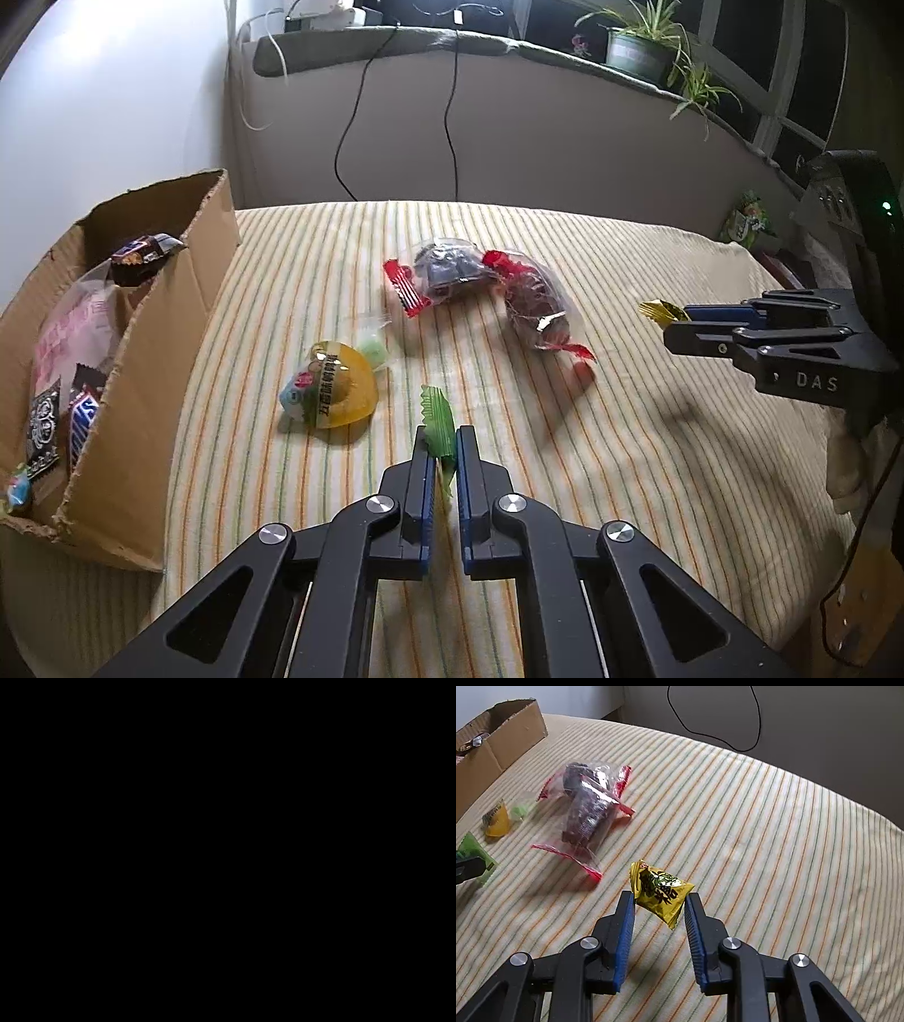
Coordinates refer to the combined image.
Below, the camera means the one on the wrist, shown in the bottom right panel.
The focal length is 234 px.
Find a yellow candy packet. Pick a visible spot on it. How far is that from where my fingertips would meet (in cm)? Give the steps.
Where the fingertips would meet: at (658, 904), depth ≈ 12.9 cm
Yellow candy packet: at (661, 890), depth ≈ 11.8 cm
Forward = object depth − fingertip depth = 11.8 − 12.9 = -1.1 cm
Right of the fingertips ≈ 0.1 cm
Down from the fingertips ≈ -1.1 cm
Total distance = √(forward² + right² + down²) = √((-1.1)² + 0.1² + (-1.1)²) = 1.6 cm
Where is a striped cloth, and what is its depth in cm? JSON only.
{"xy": [768, 836], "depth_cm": 17.4}
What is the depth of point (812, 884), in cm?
14.6
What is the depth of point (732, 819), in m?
0.187
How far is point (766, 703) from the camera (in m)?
0.405
